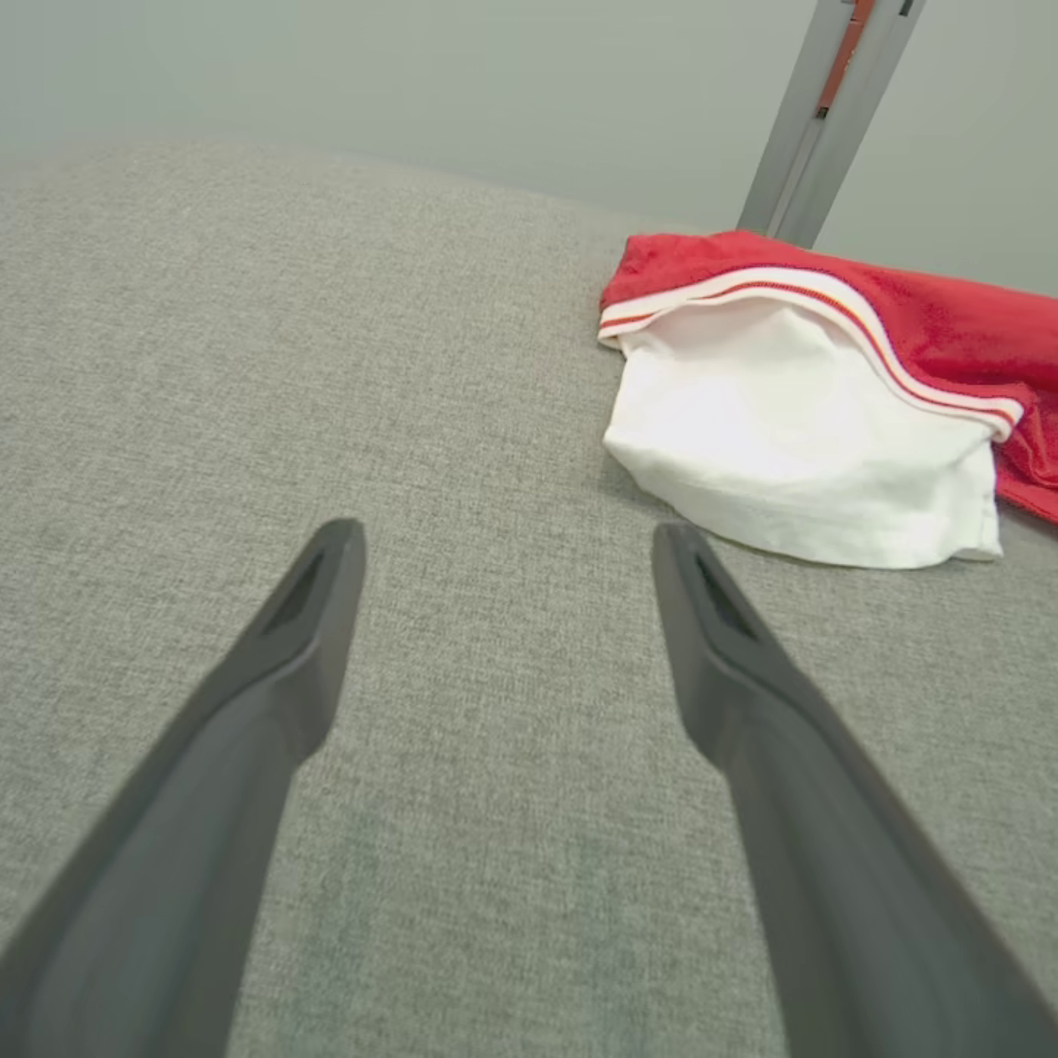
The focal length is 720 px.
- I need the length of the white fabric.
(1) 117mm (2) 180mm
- (1)
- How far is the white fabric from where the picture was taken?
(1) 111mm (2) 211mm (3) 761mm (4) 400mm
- (2)
